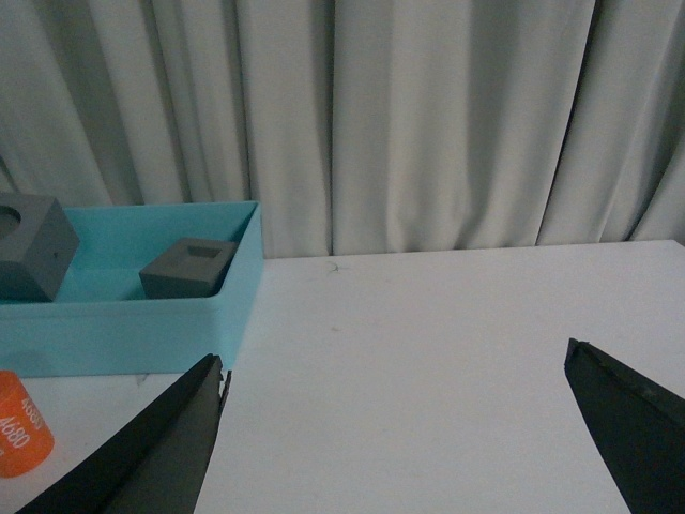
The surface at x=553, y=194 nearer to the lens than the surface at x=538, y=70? no
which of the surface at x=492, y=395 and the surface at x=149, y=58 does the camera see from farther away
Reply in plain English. Between the surface at x=492, y=395 and the surface at x=149, y=58, the one lying at greater depth is the surface at x=149, y=58.
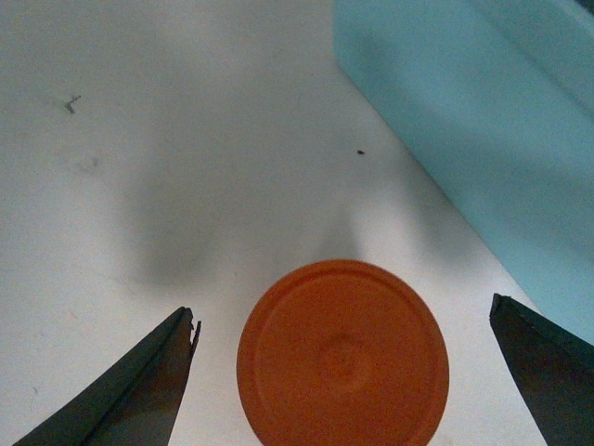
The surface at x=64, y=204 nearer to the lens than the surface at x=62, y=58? yes
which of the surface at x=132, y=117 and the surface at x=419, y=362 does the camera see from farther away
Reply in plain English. Between the surface at x=132, y=117 and the surface at x=419, y=362, the one lying at greater depth is the surface at x=132, y=117.
